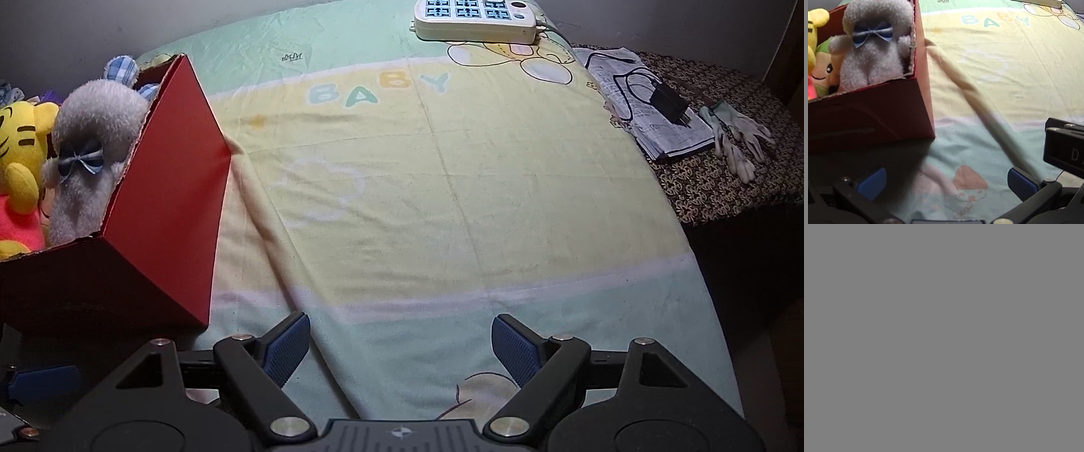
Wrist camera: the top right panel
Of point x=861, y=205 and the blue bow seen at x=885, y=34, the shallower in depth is point x=861, y=205.
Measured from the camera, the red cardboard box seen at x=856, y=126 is 19 centimetres away.
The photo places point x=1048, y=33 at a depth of 35 centimetres.
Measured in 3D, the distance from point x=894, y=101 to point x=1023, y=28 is 34 centimetres.
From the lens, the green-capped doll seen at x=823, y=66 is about 22 centimetres away.
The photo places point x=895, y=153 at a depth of 24 centimetres.
